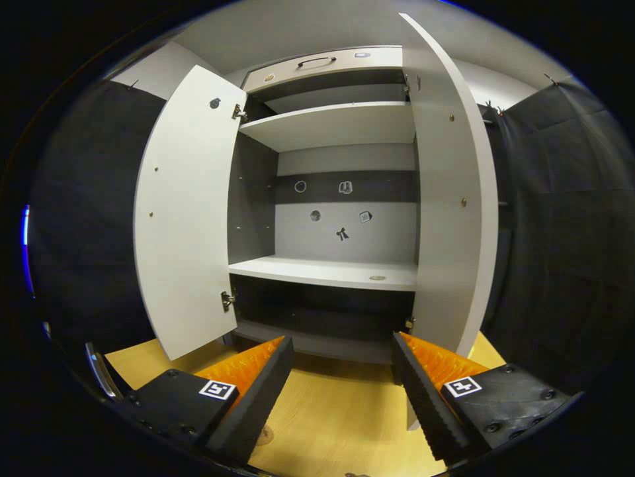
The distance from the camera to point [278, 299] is 796 millimeters.
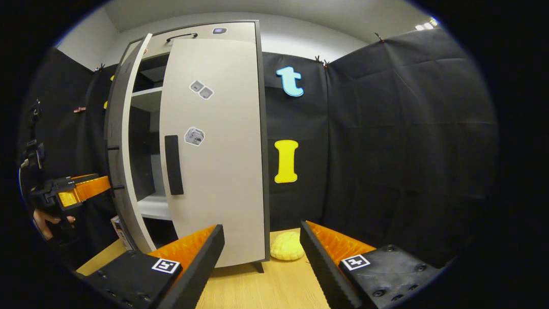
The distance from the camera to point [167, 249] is 78 millimeters.
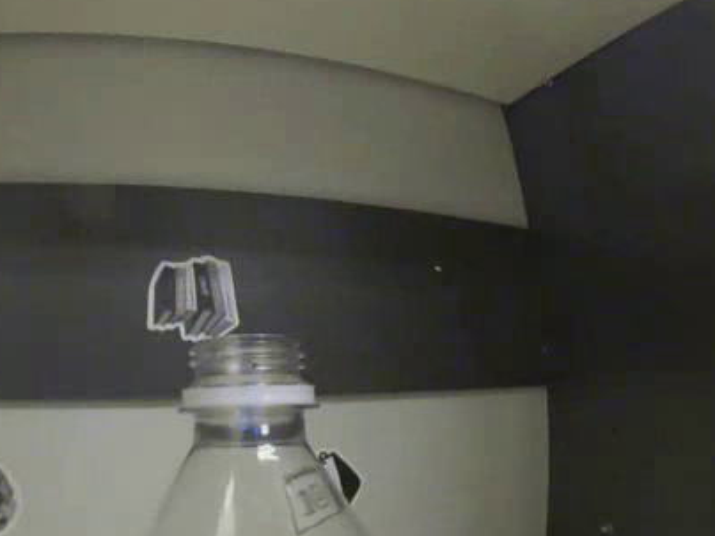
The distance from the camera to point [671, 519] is 243 millimeters.
